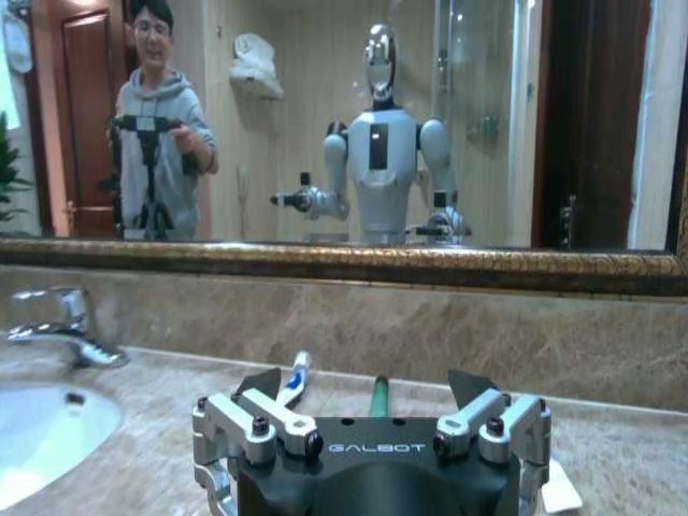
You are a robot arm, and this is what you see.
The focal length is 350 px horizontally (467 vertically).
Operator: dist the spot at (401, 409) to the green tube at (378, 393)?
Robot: Measured in 3D, the distance from the spot at (401, 409) to the green tube at (378, 393) is 4.1 cm.
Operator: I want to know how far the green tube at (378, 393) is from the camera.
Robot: The green tube at (378, 393) lies at roughly 52.9 cm from the camera.
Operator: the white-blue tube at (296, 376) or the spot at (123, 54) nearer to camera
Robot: Looking at the white-blue tube at (296, 376) and the spot at (123, 54), the camera sits closer to the white-blue tube at (296, 376).
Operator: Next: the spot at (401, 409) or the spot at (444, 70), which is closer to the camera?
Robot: Of the spot at (401, 409) and the spot at (444, 70), the camera is closer to the spot at (401, 409).
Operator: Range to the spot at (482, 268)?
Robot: The spot at (482, 268) is at a depth of 55.2 cm.
